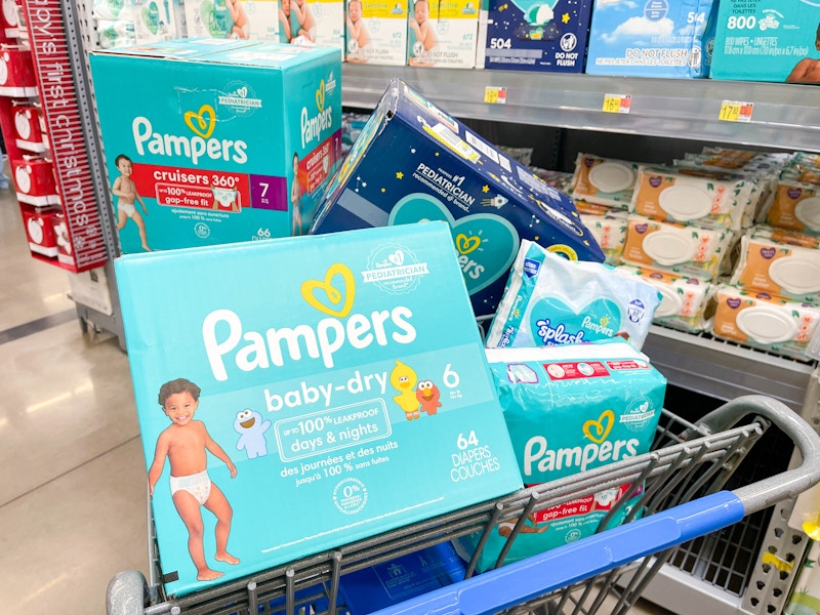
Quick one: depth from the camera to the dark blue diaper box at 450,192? ~1.113 m
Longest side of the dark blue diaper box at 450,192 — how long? ~0.360 m
